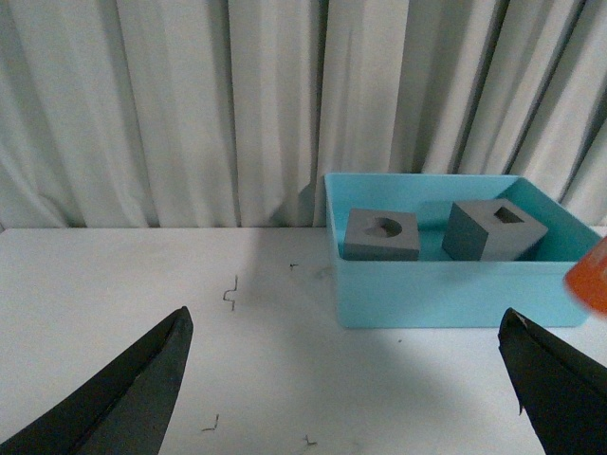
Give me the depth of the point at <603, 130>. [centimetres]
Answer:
56.5
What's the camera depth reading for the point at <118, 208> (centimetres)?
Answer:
59.7
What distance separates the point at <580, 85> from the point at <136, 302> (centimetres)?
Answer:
66.6
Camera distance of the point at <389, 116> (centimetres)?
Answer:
53.3
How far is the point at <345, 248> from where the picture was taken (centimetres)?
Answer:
45.2
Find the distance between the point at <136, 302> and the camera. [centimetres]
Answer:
47.9
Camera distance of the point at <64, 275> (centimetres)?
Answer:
52.2
